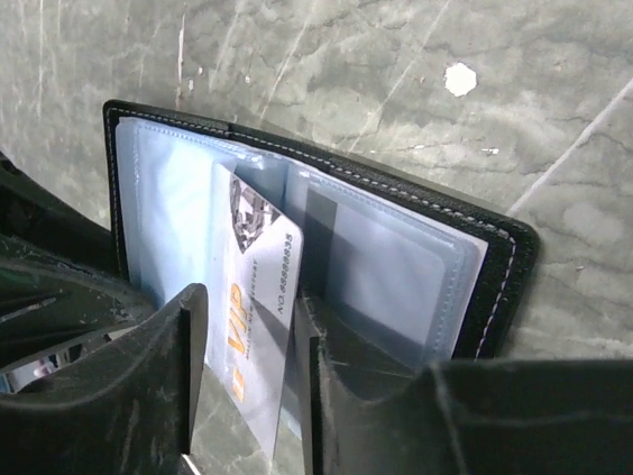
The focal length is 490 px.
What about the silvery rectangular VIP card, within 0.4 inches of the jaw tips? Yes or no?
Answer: No.
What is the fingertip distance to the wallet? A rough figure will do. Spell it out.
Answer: Two inches.
